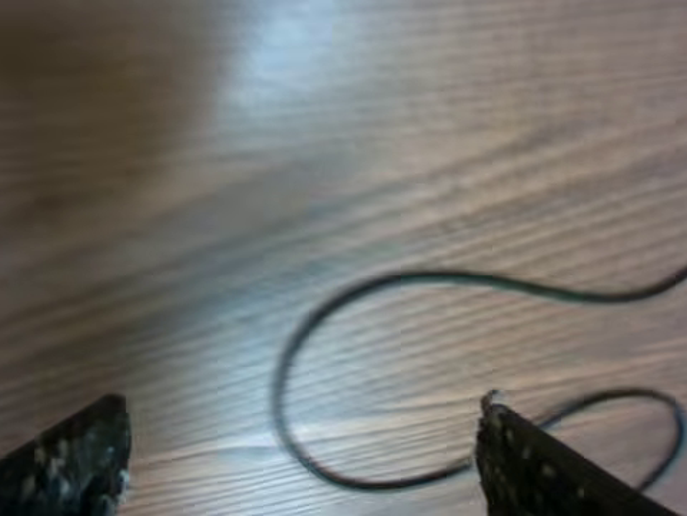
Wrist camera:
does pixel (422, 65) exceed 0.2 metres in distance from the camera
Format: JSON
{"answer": false}
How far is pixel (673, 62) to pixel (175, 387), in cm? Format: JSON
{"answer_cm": 23.5}
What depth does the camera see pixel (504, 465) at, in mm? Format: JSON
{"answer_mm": 86}
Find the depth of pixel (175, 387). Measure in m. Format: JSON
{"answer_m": 0.187}
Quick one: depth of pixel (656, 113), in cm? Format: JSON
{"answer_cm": 19.5}
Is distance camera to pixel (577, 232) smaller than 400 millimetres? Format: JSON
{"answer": true}
